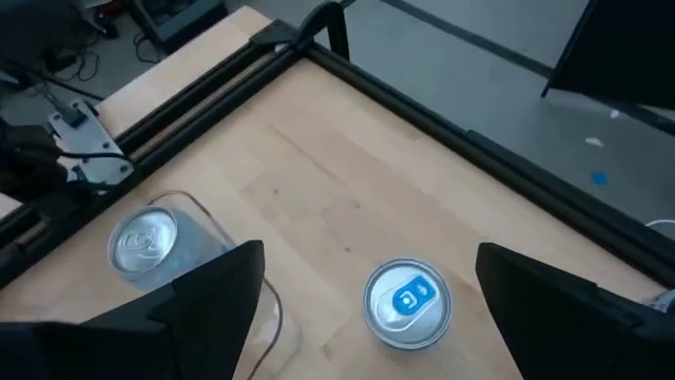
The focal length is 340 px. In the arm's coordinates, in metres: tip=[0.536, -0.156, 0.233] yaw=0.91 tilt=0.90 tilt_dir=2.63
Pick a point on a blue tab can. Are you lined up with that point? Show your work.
Blue tab can: at (406, 295)
Where the gripper would land if lowered vertically: (390, 312)
Error right in the picture: about 0.010 m
Error up in the picture: about 0.009 m
Picture right, in the arm's axes = (cos(yaw), sin(yaw)) = (cos(0.91), sin(0.91)) = (0.614, 0.790)
Picture up, in the arm's axes = (-sin(yaw), cos(yaw)) = (-0.790, 0.614)
Move = error right * picture right + error up * picture up = 0.010 * (0.614, 0.790) + 0.009 * (-0.790, 0.614) = (-0.001, 0.013) m
New position = tip + move = (0.536, -0.156) + (-0.001, 0.013) = (0.535, -0.143) m
Length of the move = sqrt((-0.001)^2 + 0.013^2) = 0.013 m
Lined up (within 0.02 m)? 0.013 < 0.02, so yes
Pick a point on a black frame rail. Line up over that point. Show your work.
Black frame rail: at (636, 243)
Where the gripper would land if lowered vertically: (390, 312)
Error right in the picture: about 0.216 m
Error up in the picture: about 0.074 m
Picture right, in the arm's axes = (cos(yaw), sin(yaw)) = (cos(0.91), sin(0.91)) = (0.614, 0.790)
Picture up, in the arm's axes = (-sin(yaw), cos(yaw)) = (-0.790, 0.614)
Move = error right * picture right + error up * picture up = 0.216 * (0.614, 0.790) + 0.074 * (-0.790, 0.614) = (0.074, 0.216) m
New position = tip + move = (0.536, -0.156) + (0.074, 0.216) = (0.610, 0.060) m
Length of the move = sqrt(0.074^2 + 0.216^2) = 0.228 m
Already lined up (within 0.02 m)? 0.228 >= 0.02, so no
